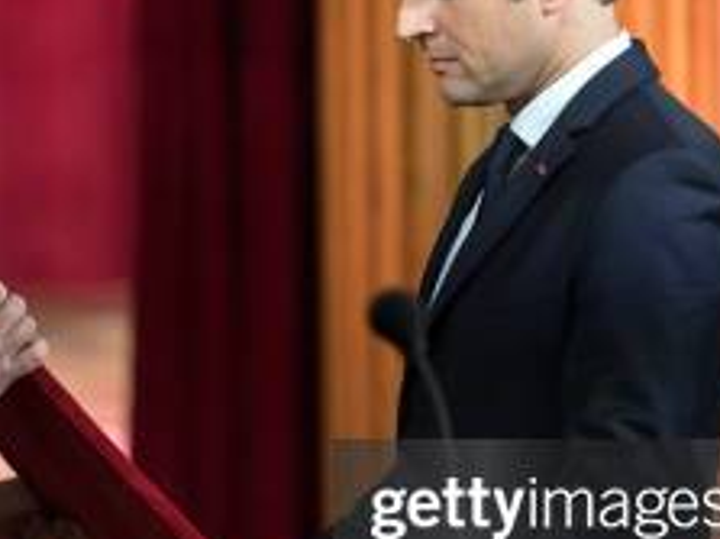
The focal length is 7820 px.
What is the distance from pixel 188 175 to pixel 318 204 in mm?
218

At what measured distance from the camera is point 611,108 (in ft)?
22.9

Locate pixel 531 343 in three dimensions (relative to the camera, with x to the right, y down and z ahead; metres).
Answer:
(0.15, 0.07, 6.92)

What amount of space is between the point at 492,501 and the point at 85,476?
49cm

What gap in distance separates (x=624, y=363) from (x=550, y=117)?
0.36 m

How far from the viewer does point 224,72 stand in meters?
10.9

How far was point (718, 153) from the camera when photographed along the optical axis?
7004 mm

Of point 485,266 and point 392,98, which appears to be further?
point 392,98

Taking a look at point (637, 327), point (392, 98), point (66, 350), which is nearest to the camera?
point (637, 327)

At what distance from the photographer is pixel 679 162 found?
689 cm

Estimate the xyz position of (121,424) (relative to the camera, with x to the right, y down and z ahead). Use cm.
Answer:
(-71, 46, 2316)

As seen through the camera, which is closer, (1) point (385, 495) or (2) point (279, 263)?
(1) point (385, 495)

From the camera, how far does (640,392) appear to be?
266 inches

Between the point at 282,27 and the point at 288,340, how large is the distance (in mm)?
446

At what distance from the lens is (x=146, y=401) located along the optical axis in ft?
36.5

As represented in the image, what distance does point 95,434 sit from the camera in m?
7.03

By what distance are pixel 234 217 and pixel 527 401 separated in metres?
4.06

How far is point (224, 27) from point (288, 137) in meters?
0.18

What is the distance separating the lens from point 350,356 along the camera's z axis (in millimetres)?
10651

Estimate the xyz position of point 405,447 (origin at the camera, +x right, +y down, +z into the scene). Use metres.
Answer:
(0.04, 0.16, 6.98)

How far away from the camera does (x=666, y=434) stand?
675 centimetres

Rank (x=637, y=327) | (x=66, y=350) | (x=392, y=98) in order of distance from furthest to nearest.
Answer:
(x=66, y=350) > (x=392, y=98) > (x=637, y=327)

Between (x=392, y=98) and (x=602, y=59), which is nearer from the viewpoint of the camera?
(x=602, y=59)
